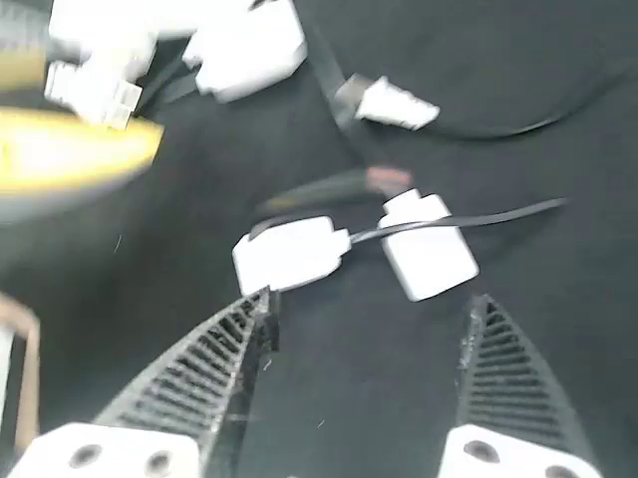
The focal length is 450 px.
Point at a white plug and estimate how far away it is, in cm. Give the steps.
Location: (297, 253)
Opposite edges: (235, 269), (349, 240)
Span in pixels = √((349 - 235)² + (269 - 240)²) = 118 px
True span ≈ 6.4 cm
Depth = focal length · true span / span in pixels = 450 · 6.4 / 118 = 24.4 cm
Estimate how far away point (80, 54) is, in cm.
25.2
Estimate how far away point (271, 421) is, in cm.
23.8
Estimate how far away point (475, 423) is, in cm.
7.9
